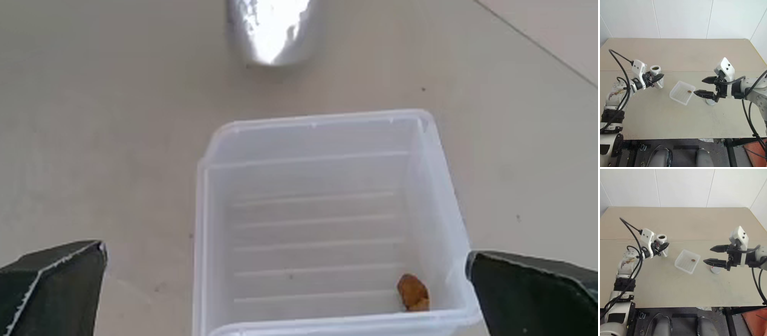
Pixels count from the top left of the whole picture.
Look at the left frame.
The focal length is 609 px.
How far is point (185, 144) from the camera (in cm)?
31.6
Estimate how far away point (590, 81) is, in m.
0.323
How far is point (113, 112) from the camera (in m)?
0.332
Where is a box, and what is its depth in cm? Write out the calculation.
Pixel: (262, 298)
Edge pixels: (194, 247), (466, 229)
Size in pixels = √((466 − 194)² + (247 − 229)²) = 273 px
True size ≈ 11.3 cm
Depth = focal length × true size ÷ size in pixels = 609 × 11.3 ÷ 273 = 25.2 cm
